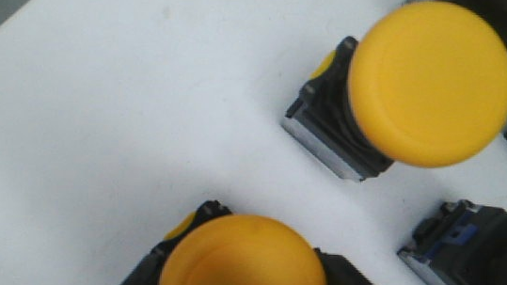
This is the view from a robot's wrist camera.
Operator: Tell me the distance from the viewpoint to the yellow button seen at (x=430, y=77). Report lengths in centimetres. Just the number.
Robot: 11
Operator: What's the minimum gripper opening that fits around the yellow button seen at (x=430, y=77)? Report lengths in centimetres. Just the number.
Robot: 4
